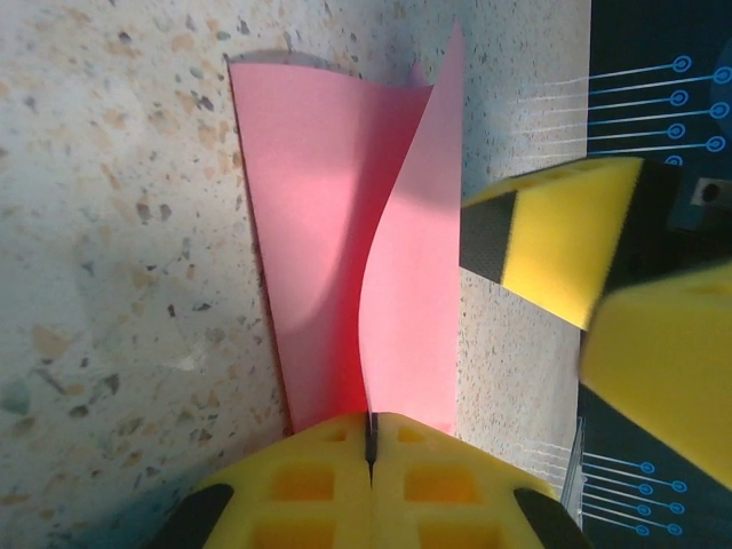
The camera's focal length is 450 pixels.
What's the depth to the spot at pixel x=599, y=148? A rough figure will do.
About 22 in.
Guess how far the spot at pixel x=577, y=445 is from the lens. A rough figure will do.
About 24 in.
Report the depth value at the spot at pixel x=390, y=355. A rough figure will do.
About 4 in.
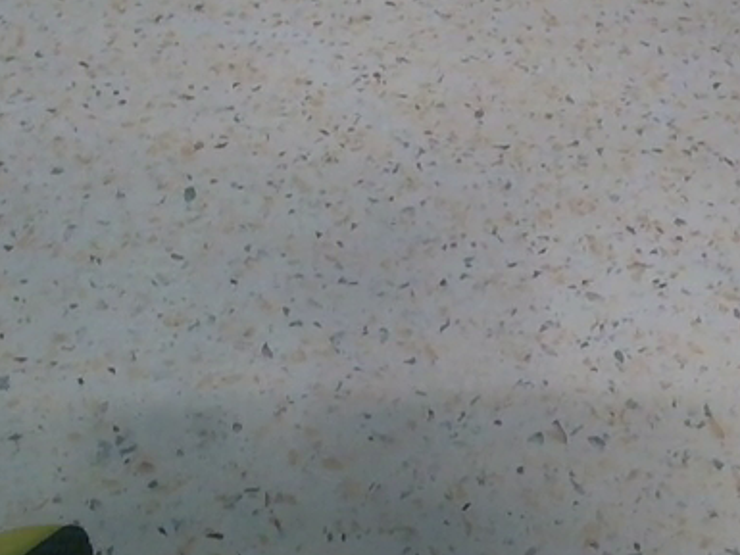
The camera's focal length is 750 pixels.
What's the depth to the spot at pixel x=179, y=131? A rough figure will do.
About 9 in.
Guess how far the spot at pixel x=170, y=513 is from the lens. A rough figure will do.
About 6 in.
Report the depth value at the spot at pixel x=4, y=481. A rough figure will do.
About 7 in.
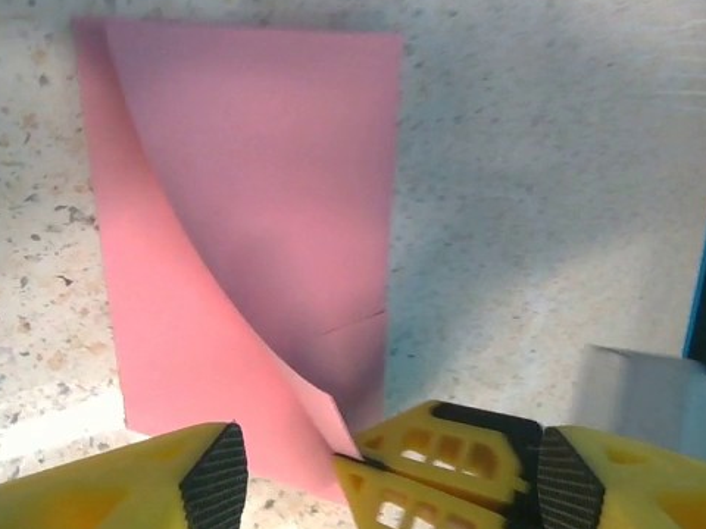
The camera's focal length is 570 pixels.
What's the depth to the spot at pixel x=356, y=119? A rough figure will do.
About 7 in.
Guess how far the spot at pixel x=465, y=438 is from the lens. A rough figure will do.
About 7 in.
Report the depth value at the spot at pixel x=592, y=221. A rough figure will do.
About 13 in.
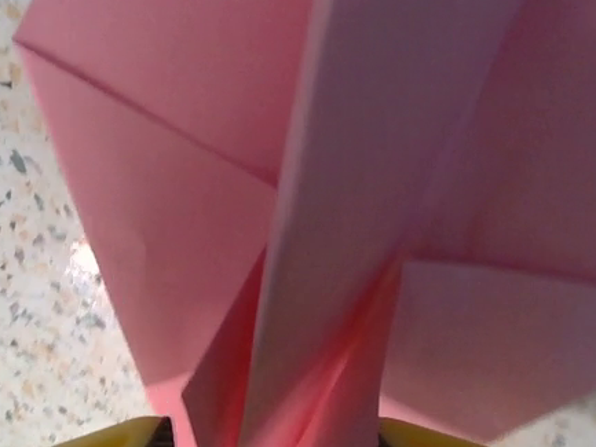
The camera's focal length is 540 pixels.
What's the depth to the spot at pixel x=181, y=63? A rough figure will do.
About 4 in.
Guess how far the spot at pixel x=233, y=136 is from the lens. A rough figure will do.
About 4 in.
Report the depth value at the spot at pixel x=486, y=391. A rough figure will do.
About 4 in.
